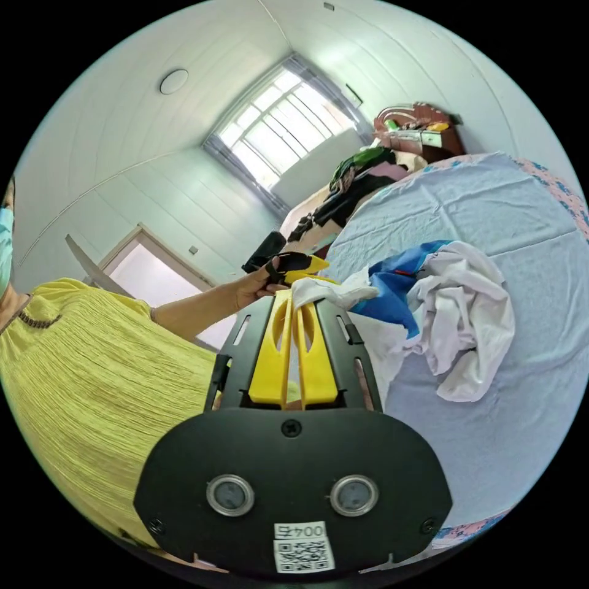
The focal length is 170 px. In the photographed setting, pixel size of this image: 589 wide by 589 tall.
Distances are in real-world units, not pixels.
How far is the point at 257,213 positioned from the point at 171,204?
1966mm

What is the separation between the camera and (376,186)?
1.394 m

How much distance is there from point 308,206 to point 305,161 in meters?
1.284

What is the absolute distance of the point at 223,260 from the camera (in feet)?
8.885

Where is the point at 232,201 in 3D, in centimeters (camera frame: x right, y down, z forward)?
(-127.7, -204.3, 314.2)

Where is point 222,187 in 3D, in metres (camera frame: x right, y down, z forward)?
(-1.498, -2.362, 3.015)

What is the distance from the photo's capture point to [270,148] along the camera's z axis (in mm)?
2873

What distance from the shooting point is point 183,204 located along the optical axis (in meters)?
2.298

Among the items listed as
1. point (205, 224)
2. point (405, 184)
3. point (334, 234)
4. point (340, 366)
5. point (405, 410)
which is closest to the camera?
point (340, 366)

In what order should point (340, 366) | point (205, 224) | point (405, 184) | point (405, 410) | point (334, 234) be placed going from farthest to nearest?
point (205, 224), point (334, 234), point (405, 184), point (405, 410), point (340, 366)

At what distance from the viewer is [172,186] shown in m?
2.157

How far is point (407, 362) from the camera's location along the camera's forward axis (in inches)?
12.60

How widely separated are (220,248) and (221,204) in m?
1.050

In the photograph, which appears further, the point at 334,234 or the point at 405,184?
the point at 334,234

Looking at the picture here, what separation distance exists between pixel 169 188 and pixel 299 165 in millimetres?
2579

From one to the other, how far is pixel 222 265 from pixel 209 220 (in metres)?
0.896

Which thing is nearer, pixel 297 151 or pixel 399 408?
pixel 399 408

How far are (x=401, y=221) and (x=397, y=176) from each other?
3.830ft

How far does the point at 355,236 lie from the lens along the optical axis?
72.7 cm

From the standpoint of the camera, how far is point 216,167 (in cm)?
298.2

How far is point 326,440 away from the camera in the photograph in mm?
41

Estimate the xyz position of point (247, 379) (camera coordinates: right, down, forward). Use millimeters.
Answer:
(-19, 33, 64)

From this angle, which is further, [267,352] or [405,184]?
[405,184]
